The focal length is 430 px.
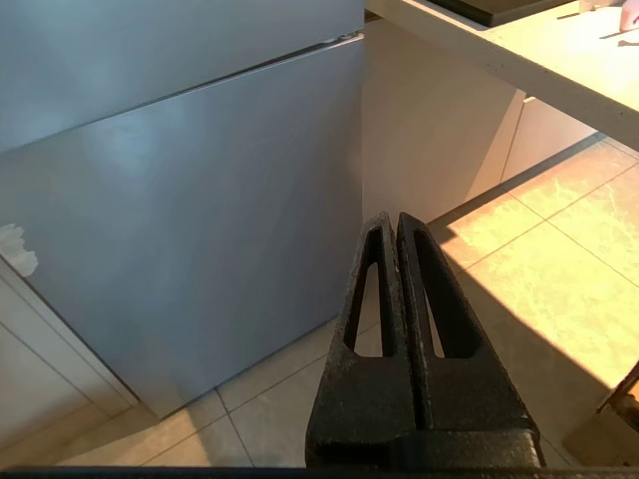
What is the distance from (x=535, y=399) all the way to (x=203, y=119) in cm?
99.8

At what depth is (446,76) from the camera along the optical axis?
0.969 m

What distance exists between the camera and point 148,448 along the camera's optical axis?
107.1cm

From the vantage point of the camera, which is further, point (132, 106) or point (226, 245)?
point (226, 245)

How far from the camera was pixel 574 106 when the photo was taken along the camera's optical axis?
19.23 inches

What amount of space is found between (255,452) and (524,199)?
3.919ft

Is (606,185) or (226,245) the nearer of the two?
(226,245)

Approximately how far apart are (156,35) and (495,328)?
41.83 inches

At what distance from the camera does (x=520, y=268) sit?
130.5cm

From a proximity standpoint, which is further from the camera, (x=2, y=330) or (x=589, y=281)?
(x=589, y=281)

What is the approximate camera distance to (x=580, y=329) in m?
1.154

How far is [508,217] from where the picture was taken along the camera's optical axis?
4.746 ft

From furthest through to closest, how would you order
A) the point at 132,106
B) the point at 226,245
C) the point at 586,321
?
the point at 586,321, the point at 226,245, the point at 132,106

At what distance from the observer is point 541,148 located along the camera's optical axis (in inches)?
55.92

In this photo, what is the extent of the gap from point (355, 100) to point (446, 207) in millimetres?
655

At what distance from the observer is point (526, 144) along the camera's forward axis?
53.36 inches

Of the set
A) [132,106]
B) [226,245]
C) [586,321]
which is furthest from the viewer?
[586,321]

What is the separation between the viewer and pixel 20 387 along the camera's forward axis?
91.1 cm

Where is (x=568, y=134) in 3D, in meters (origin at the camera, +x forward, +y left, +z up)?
(1.475, -0.895, 0.378)

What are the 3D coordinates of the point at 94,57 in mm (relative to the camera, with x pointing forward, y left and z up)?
(541, 269, 219)

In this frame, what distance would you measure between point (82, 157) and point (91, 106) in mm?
72

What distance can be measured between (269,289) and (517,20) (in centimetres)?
70.2

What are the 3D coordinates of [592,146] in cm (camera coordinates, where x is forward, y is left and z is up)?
(164.6, -110.2, 37.6)
